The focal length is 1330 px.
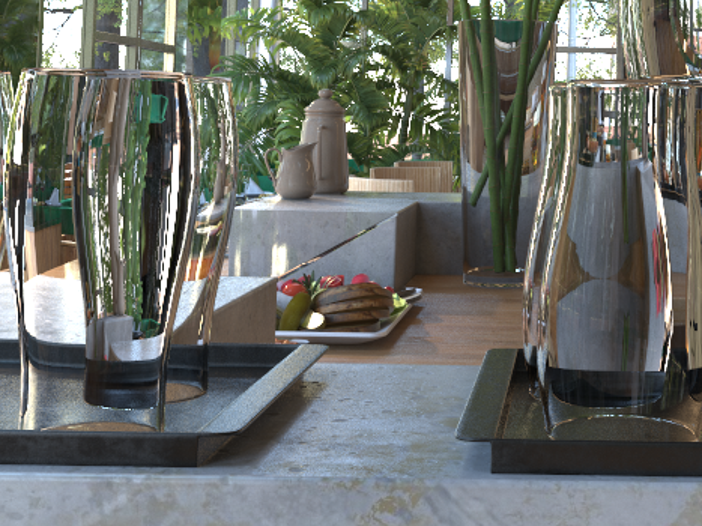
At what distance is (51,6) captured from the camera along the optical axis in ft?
31.4

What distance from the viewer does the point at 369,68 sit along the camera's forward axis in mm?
11839

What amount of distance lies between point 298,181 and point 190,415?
6.55 ft

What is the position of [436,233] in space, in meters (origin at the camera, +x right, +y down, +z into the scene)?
(0.18, -0.06, 2.84)

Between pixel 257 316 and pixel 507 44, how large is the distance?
1.20m

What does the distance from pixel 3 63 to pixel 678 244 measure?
7467 mm

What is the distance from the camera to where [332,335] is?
77.3 inches

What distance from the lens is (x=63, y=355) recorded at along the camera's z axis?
78cm

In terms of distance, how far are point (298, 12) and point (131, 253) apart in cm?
1099

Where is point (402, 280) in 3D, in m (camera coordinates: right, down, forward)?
(0.10, 0.03, 2.64)

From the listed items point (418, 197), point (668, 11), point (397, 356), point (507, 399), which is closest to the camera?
point (668, 11)

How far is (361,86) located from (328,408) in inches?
415

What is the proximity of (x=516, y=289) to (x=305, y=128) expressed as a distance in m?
0.70

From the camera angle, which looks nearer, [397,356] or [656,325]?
[656,325]

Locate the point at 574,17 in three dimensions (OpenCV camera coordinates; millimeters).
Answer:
(2467, -2726, 14736)

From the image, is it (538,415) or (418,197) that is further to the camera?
(418,197)

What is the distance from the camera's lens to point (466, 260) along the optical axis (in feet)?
8.65

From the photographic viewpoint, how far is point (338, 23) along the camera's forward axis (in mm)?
11293

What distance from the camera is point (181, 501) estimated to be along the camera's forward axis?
740 mm

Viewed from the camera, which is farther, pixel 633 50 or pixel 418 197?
pixel 418 197

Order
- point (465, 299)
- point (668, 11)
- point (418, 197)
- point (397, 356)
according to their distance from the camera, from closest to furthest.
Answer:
point (668, 11), point (397, 356), point (465, 299), point (418, 197)

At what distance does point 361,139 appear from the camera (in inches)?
447

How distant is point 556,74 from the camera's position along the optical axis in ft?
48.7
